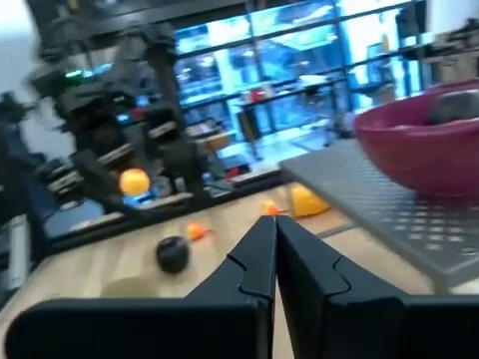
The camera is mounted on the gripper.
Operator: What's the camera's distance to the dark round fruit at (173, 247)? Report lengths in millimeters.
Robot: 511
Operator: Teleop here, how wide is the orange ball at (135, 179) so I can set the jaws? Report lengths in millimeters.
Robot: 32
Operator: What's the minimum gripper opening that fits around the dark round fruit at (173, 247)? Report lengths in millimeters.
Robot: 51
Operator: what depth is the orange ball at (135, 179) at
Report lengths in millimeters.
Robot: 360
